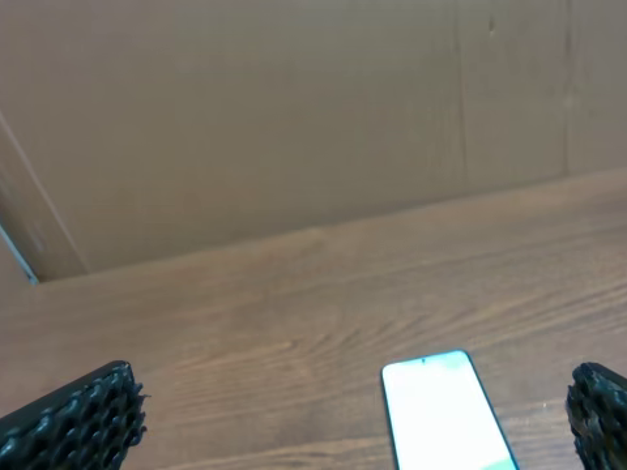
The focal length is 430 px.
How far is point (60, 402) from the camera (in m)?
0.074
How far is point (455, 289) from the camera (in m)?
0.452
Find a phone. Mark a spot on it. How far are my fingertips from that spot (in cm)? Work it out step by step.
Where the fingertips would meet: pixel (339, 385), depth ≈ 9.5 cm
Phone: pixel (448, 436), depth ≈ 29.8 cm
Forward = object depth - fingertip depth = 29.8 - 9.5 = 20.3 cm
Right of the fingertips ≈ 7.5 cm
Down from the fingertips ≈ 10.8 cm
Distance = √(forward² + right² + down²) = √(20.3² + 7.5² + 10.8²) = 24.2 cm
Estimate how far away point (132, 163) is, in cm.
63.4
